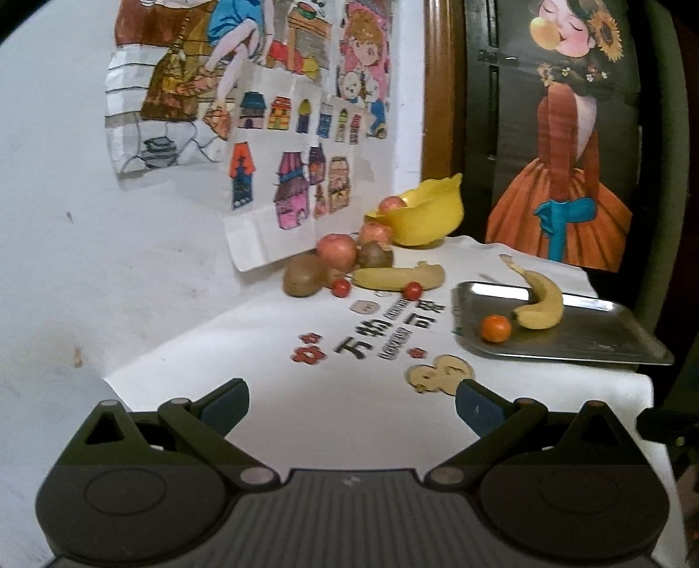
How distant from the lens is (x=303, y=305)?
0.399 m

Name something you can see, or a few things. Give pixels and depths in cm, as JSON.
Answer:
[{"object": "white cloth", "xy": [271, 350], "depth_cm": 30.4}]

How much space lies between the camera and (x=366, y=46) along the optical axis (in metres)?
0.505

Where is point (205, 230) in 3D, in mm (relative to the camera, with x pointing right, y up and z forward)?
(-159, 78, 321)

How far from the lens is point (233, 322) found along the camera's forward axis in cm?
34.6

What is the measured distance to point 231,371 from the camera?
0.267m

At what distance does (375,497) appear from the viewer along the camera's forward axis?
0.167ft

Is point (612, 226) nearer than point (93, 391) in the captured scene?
No

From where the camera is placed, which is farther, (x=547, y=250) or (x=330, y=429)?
(x=547, y=250)

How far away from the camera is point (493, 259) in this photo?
62.9cm

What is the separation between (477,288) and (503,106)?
74.9cm

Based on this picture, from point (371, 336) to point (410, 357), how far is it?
0.172ft

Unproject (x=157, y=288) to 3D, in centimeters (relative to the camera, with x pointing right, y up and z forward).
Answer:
(-19.2, 1.5, 27.9)

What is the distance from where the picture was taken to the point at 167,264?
28.5 centimetres

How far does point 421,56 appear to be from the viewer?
0.648 meters

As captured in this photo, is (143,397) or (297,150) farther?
(297,150)

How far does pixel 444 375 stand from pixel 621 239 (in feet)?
3.717

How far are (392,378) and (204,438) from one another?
0.220m
